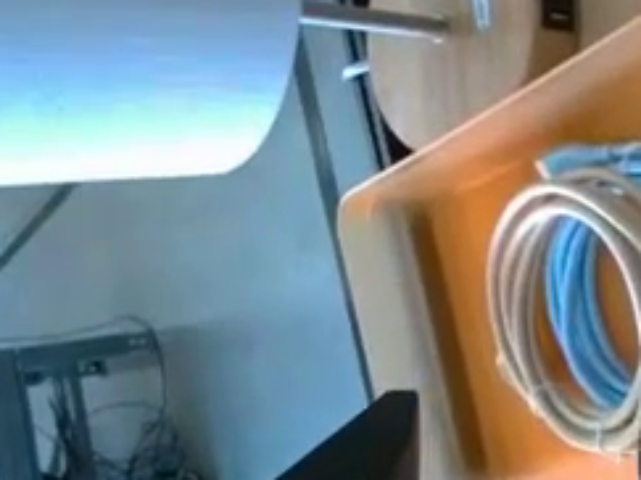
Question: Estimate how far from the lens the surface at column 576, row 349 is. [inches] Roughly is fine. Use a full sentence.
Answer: The distance between the lens and the surface at column 576, row 349 is 16 inches.

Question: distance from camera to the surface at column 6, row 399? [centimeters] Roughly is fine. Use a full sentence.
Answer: In camera coordinates, the surface at column 6, row 399 has a depth of 296 centimeters.

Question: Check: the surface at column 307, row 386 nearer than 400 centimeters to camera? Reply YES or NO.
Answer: YES.

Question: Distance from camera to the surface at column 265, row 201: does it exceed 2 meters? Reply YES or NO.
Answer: YES.

